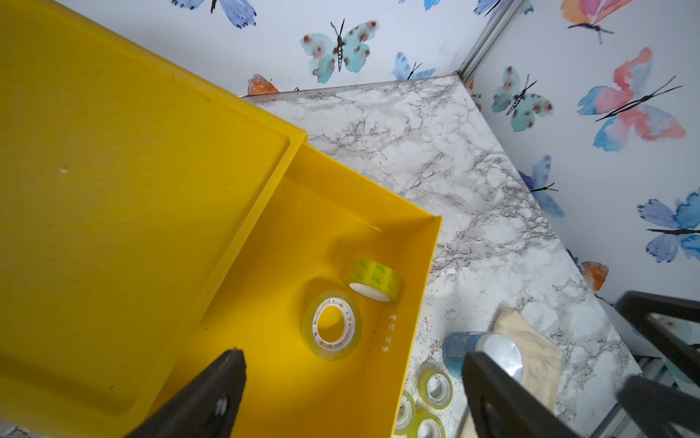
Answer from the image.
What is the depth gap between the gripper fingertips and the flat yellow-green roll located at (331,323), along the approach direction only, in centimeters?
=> The flat yellow-green roll located at (331,323) is 8.0 cm ahead.
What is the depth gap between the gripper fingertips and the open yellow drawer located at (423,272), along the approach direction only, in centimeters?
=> The open yellow drawer located at (423,272) is 8.5 cm ahead.
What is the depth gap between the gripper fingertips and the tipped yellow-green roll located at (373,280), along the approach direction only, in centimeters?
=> The tipped yellow-green roll located at (373,280) is 8.6 cm ahead.
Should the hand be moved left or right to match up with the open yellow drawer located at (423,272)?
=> Right for the open yellow drawer located at (423,272).
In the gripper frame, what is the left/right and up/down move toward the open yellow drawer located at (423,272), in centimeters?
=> Aligning the claw with the open yellow drawer located at (423,272) in the gripper frame takes 5.2 cm to the right and 2.4 cm down.
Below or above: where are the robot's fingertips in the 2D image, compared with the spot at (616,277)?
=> In the 2D image, the robot's fingertips are below the spot at (616,277).
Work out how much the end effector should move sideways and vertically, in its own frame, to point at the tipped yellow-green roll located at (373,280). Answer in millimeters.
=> The in-plane displacement from the gripper axis to the tipped yellow-green roll located at (373,280) amounts to 15 mm to the right and 32 mm down.
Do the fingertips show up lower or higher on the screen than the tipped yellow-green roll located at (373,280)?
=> In the picture, the fingertips appear lower than the tipped yellow-green roll located at (373,280).
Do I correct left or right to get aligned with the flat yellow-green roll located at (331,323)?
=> Hmm, left.
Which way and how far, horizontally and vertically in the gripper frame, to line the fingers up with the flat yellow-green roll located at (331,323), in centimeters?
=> To center the flat yellow-green roll located at (331,323) on the tool axis, the gripper moves 1.7 cm to the left and 6.9 cm down.
